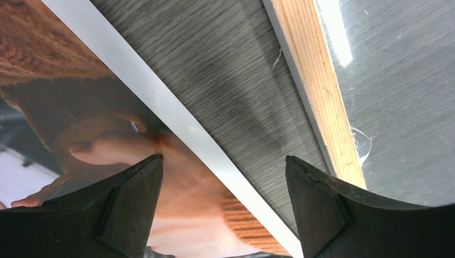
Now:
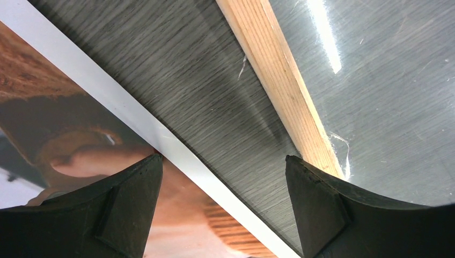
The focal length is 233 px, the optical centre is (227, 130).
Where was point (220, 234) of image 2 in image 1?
[234, 228]
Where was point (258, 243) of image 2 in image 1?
[270, 237]
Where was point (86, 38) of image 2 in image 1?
[121, 17]
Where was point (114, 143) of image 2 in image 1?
[137, 130]
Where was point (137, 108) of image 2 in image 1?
[165, 95]
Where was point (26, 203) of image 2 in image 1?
[38, 191]
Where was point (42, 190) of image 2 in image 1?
[57, 176]
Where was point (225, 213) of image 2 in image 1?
[242, 206]
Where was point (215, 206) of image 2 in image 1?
[233, 199]
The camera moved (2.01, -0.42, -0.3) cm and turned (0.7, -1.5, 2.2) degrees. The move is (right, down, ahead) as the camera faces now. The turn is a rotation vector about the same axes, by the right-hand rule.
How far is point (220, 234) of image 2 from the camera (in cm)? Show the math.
In image 1: (234, 228)
Lens distortion: small
Without the rotation = (234, 228) rotated by (-0.7, 1.5, -2.2) degrees = (244, 231)
Parallax in x = 244 - 220 = 24 px
Pixels from centre = 244 - 227 = 17 px
Depth = (focal length * move right - pixels from centre * move ahead) / parallax = (233 * 2.01 - 17 * (-0.3)) / 24 = (468.33 - (-5.1)) / 24 = 473.43 / 24 = 19.7 cm
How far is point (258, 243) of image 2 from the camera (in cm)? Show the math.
In image 1: (270, 237)
Lens distortion: small
Without the rotation = (270, 237) rotated by (-0.7, 1.5, -2.2) degrees = (281, 239)
Parallax in x = 281 - 258 = 23 px
Pixels from centre = 281 - 227 = 54 px
Depth = (focal length * move right - pixels from centre * move ahead) / parallax = (233 * 2.01 - 54 * (-0.3)) / 23 = (468.33 - (-16.2)) / 23 = 484.53 / 23 = 21.1 cm
